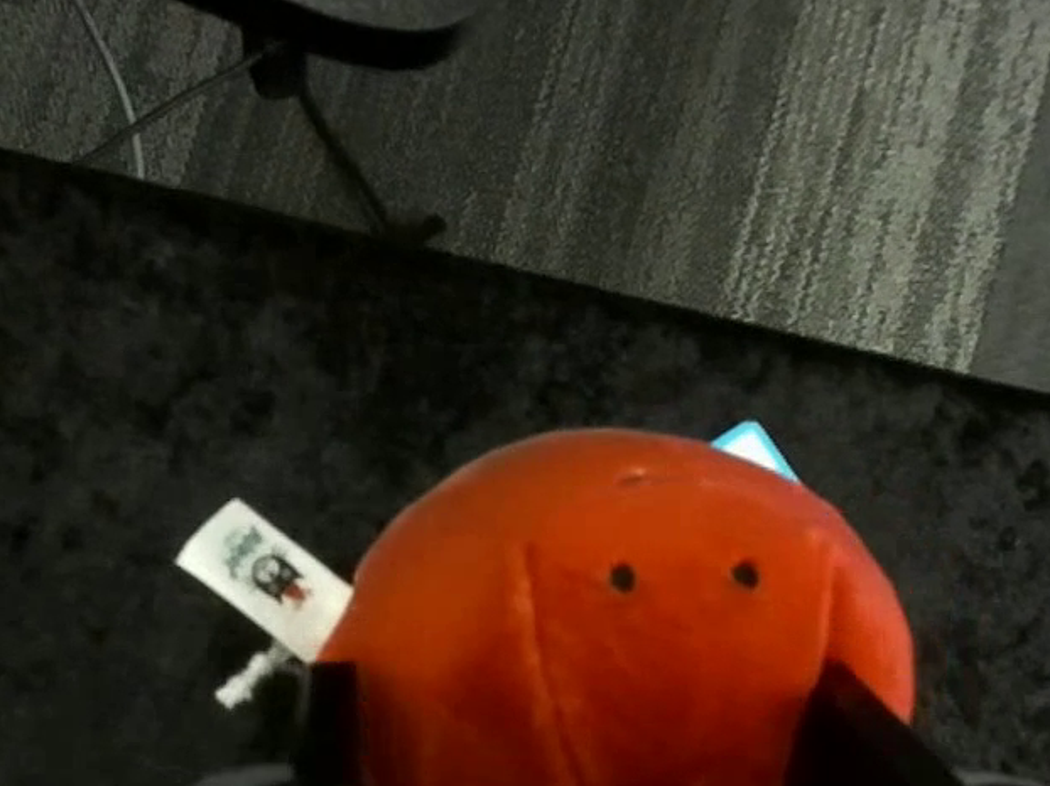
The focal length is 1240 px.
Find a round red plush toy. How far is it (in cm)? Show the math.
Pixel: (615, 623)
Opposite edges: (366, 557), (783, 785)
Size in pixels = sqrt((783 - 366)^2 + (785 - 557)^2) = 475 px
Actual size ≈ 6.0 cm
Depth = focal length * actual size / size in pixels = 1240 * 6.0 / 475 = 15.7 cm
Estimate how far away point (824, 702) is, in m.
0.153
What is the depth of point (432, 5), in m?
0.209
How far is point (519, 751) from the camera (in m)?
0.148
